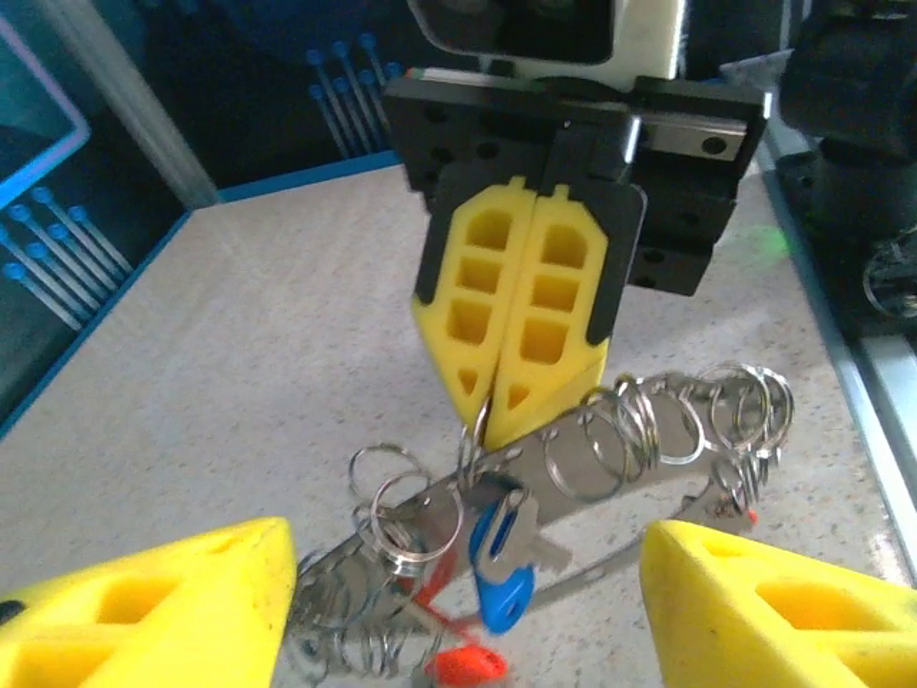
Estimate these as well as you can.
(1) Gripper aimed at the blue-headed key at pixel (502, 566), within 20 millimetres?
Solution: Nope
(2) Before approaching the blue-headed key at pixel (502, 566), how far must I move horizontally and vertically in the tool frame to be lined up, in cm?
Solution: Right 0.9 centimetres; down 3.7 centimetres
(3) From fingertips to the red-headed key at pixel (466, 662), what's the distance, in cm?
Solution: About 20.5 centimetres
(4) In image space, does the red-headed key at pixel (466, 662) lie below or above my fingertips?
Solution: Below
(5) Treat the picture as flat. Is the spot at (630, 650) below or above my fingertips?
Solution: Below
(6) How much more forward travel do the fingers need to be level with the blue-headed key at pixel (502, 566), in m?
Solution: About 0.029 metres
